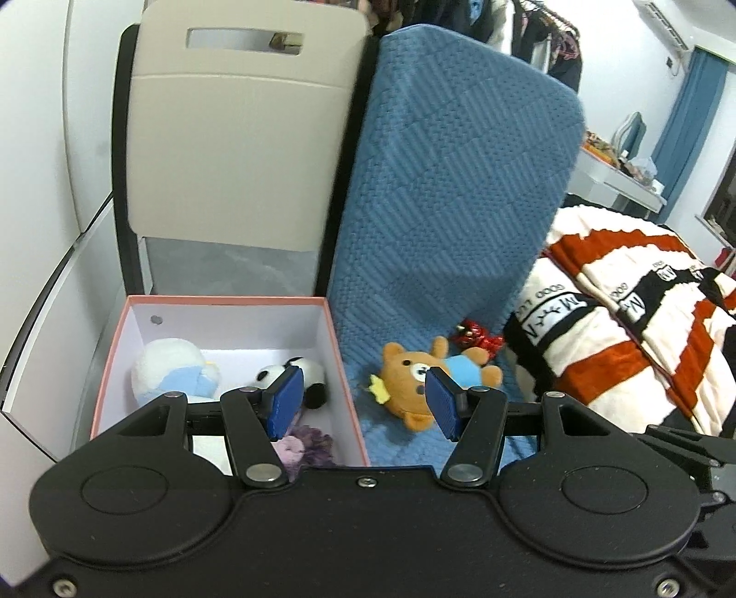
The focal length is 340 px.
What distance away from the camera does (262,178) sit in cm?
44.8

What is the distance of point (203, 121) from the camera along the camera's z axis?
388 mm

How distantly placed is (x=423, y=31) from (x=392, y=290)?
1.296 ft

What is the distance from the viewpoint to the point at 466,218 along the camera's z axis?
51.3cm

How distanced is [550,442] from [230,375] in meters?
0.544

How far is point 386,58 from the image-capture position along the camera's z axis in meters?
0.354

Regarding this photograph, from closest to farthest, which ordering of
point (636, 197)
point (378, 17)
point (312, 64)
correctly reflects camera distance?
point (312, 64) < point (378, 17) < point (636, 197)

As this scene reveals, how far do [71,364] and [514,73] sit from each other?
0.879 metres

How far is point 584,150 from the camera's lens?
1.987m

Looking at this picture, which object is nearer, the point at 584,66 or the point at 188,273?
the point at 188,273

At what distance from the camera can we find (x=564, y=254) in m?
0.710

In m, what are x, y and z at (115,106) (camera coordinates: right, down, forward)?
(-0.347, -0.257, 0.342)

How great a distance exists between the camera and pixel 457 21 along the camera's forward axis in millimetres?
1126

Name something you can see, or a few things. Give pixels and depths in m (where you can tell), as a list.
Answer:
- small red toy (476, 334): 0.646 m
- white-and-blue plush (170, 368): 0.384 m
- pink-rimmed white box (230, 299): 0.499 m
- purple plush (304, 449): 0.427 m
- blue shirt (463, 371): 0.565 m
- small panda (307, 369)

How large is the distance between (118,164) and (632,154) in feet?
11.240

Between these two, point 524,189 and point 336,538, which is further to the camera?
point 524,189

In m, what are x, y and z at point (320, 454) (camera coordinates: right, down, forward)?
(-0.056, 0.222, 0.428)

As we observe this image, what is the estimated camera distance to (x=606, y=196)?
2068mm
